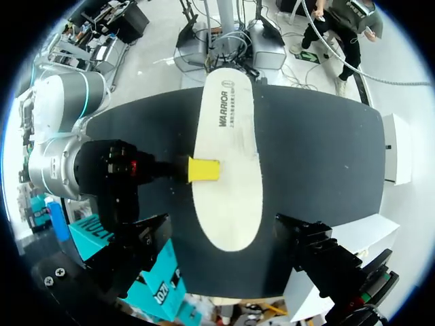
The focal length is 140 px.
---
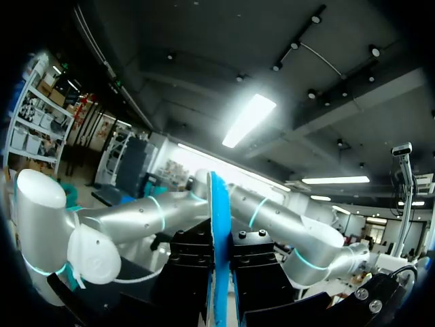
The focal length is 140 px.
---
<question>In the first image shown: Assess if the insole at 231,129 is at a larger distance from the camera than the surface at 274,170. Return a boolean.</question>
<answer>False</answer>
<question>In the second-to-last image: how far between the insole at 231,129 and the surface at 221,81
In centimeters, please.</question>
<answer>7.2</answer>
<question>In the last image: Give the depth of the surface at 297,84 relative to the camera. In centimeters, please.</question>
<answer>168.1</answer>
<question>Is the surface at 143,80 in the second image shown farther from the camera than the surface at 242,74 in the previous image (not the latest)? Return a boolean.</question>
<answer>True</answer>
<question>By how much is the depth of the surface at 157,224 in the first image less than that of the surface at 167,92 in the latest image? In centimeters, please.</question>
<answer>293.1</answer>
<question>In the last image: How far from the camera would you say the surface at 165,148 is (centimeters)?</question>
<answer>488.7</answer>
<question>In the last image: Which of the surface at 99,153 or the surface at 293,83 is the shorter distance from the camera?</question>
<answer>surface at 293,83</answer>
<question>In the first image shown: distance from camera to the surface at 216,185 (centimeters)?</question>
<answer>16.5</answer>
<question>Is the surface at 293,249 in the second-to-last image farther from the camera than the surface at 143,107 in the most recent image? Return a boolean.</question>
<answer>False</answer>
